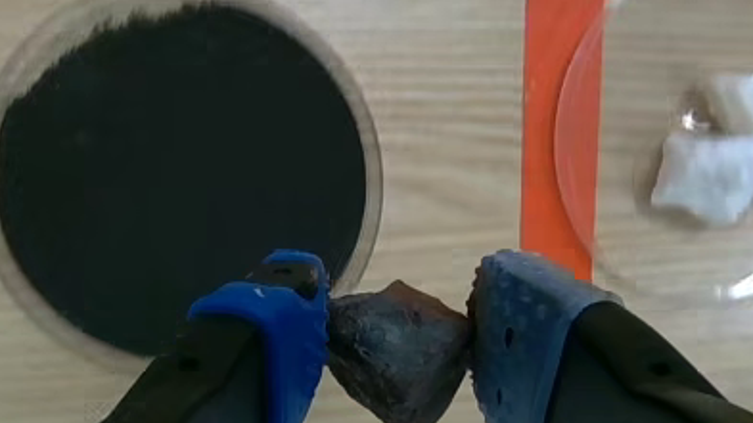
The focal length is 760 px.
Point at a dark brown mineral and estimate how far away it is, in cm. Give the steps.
Position in the image: (395, 358)
Opposite edges: (363, 406), (421, 291)
Size in pixels = sqrt((421 - 363)^2 + (406 - 291)^2) = 129 px
True size ≈ 2.5 cm
Depth = focal length * true size / size in pixels = 760 * 2.5 / 129 = 14.7 cm
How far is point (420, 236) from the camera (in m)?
0.19
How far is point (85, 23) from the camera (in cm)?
16.8
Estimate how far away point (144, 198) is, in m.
0.17
